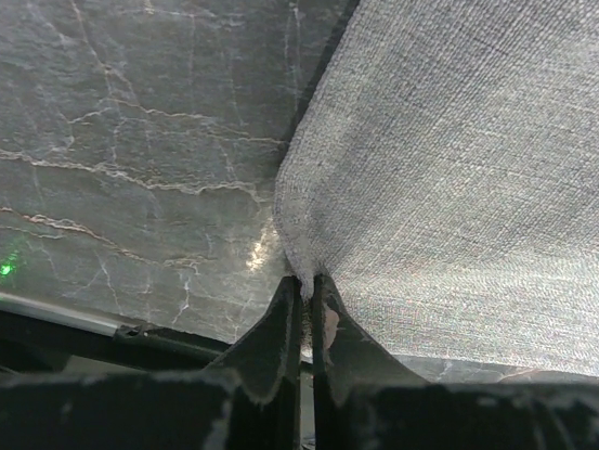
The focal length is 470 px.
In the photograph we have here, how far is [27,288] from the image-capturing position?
0.165 metres

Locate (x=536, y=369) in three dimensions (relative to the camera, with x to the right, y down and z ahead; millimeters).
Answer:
(97, 59, 188)

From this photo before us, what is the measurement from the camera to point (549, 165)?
0.115 meters

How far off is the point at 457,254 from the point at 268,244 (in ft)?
0.187

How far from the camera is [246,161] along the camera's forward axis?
0.393 ft

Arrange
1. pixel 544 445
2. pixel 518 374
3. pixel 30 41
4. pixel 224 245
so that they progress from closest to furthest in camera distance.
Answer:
pixel 544 445 < pixel 30 41 < pixel 224 245 < pixel 518 374

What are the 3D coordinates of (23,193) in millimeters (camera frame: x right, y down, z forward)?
(-76, -9, 131)

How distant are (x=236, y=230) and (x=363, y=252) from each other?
38mm

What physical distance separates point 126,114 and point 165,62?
18 mm

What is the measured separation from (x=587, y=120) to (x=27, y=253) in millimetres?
163

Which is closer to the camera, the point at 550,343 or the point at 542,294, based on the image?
the point at 542,294

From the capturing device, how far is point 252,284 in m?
0.158

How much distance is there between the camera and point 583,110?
0.341 feet

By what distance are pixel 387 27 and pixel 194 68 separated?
0.137 ft

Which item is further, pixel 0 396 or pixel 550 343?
pixel 550 343

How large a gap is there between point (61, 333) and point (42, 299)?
0.064 ft

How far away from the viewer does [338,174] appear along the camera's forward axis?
0.394ft

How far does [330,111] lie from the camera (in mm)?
107

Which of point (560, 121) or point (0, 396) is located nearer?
point (0, 396)

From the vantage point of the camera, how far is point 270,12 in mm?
93

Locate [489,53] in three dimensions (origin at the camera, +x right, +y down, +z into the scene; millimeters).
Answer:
(39, -36, 96)

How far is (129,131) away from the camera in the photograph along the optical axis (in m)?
0.115

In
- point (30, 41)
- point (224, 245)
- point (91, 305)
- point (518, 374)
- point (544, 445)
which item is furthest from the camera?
point (518, 374)
